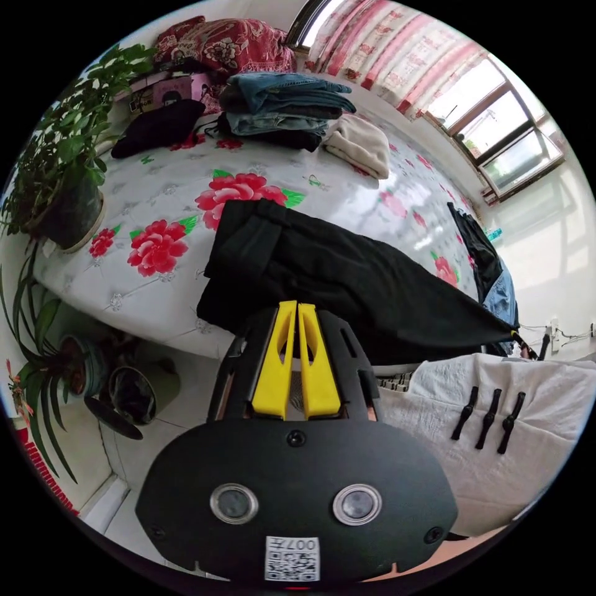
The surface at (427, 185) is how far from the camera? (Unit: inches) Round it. 30
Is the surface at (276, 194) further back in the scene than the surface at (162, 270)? Yep.
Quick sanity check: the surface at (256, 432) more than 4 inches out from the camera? Nope.
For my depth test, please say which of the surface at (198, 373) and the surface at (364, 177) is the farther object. surface at (198, 373)
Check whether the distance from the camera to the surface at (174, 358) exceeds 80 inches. Nope.
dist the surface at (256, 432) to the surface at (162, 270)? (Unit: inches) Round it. 12
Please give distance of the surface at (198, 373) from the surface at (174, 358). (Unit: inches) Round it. 7
